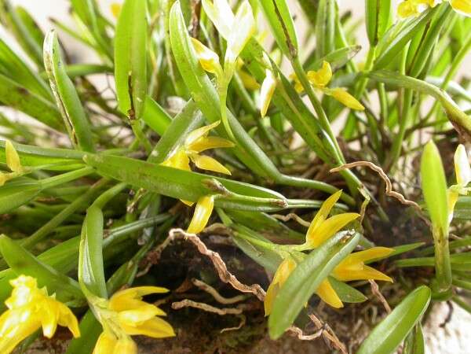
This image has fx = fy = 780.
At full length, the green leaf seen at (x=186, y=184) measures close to 5.0 cm.
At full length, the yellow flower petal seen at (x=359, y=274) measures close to 1.4 cm.
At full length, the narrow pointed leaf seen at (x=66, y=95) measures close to 3.3 cm.
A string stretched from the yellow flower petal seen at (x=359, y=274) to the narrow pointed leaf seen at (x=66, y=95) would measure 8.9 cm.
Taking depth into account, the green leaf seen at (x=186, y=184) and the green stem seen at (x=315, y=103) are 4.9 cm apart.
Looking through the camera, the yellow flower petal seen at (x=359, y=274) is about 18.6 cm away.
